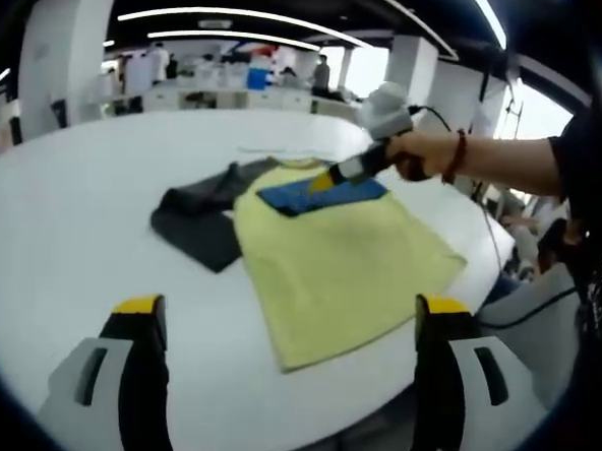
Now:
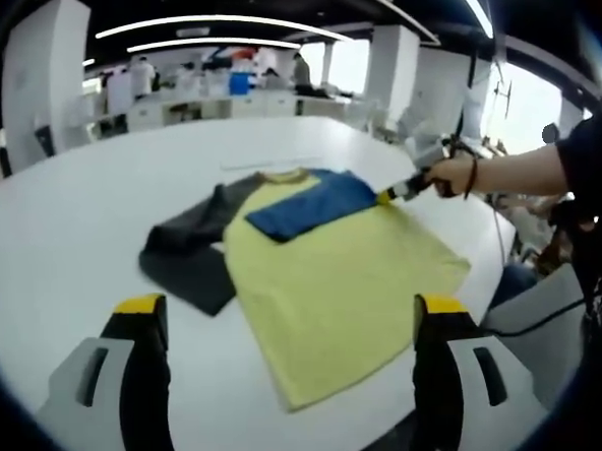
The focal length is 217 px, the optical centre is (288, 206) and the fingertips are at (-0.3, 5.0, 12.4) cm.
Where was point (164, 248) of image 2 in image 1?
[177, 209]
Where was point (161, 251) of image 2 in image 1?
[174, 212]
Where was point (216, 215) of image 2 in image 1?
[229, 187]
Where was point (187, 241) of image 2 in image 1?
[200, 205]
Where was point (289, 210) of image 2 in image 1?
[299, 191]
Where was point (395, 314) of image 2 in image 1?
[392, 293]
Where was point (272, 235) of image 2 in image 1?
[281, 209]
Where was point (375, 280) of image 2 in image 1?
[375, 261]
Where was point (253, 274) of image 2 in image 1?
[259, 241]
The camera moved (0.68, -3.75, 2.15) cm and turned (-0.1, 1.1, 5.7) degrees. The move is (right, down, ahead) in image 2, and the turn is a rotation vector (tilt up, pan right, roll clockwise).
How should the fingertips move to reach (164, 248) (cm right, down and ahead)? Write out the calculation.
Same point in image 1: (177, 209)
Lens distortion: too large to triangulate
Depth ≈ 26.8 cm
Right of the camera ≈ -17.7 cm
Down from the camera ≈ 5.9 cm
From the fingertips = (right, down, depth) - fingertips = (-17.7, 5.9, 26.8) - (-0.3, 5.0, 12.4) = (-17.4, 0.9, 14.4) cm
Between the fingers? no
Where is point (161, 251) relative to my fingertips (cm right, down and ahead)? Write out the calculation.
Same point in image 1: (174, 212)
Lens distortion: too large to triangulate
Depth ≈ 26.6 cm
Right of the camera ≈ -18.2 cm
Down from the camera ≈ 6.4 cm
From the fingertips = (right, down, depth) - fingertips = (-18.2, 6.4, 26.6) - (-0.3, 5.0, 12.4) = (-17.9, 1.4, 14.2) cm
Between the fingers? no
